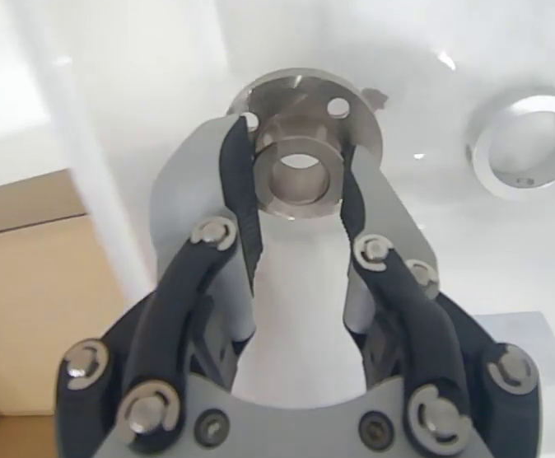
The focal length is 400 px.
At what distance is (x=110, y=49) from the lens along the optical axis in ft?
0.321

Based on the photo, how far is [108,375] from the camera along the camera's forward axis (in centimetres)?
7.8

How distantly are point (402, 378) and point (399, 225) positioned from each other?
41 millimetres

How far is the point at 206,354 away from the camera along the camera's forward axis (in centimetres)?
8.7

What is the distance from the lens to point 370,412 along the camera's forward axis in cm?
6.9

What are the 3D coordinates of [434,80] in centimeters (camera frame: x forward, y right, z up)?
(15.7, 6.7, 6.2)

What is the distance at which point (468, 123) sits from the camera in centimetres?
16.6

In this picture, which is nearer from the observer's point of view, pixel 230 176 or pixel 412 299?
pixel 412 299

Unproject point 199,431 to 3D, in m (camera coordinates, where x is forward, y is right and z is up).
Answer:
(0.068, -0.012, -0.032)

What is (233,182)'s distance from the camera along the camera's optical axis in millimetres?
112

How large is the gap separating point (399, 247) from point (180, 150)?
66 mm

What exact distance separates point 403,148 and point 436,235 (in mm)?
52

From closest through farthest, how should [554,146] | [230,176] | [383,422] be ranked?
1. [383,422]
2. [230,176]
3. [554,146]

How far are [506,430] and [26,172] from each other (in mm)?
229

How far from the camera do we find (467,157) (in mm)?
176

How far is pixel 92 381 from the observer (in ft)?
0.251

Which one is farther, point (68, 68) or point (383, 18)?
point (383, 18)

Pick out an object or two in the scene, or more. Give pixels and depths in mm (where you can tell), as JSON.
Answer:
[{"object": "metal flanged bushing", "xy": [332, 105], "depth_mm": 126}, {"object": "loose aluminium ring", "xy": [529, 142]}]
